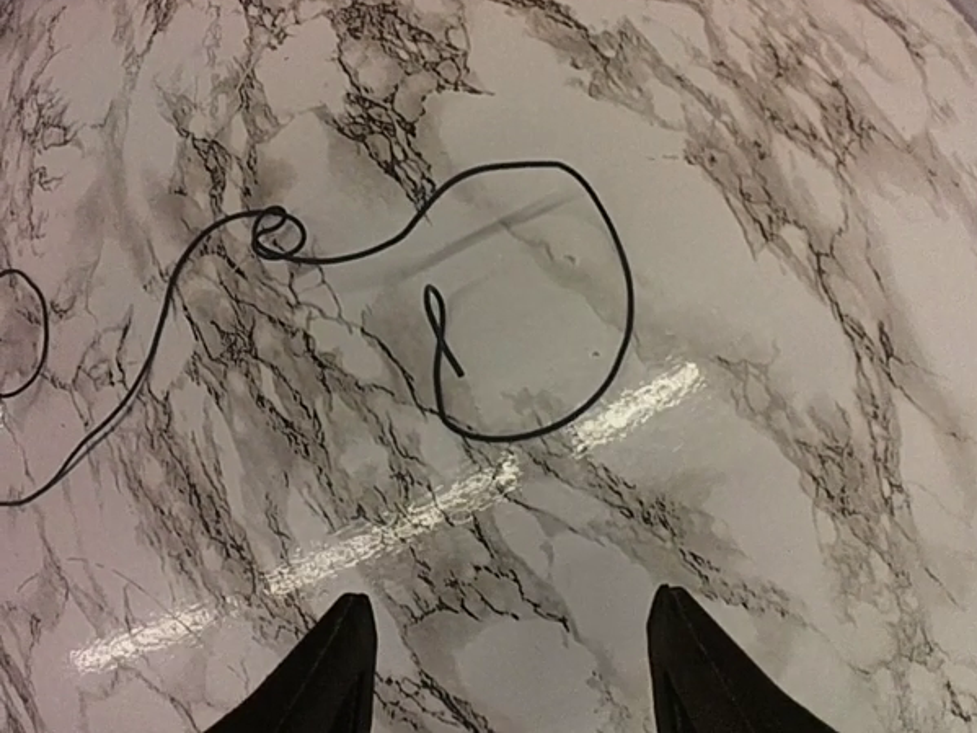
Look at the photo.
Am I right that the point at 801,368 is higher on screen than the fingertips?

yes

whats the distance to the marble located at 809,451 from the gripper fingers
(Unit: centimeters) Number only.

13.0

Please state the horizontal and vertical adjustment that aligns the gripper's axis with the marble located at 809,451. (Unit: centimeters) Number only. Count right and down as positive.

10.3, 2.3

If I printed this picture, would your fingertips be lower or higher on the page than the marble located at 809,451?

lower

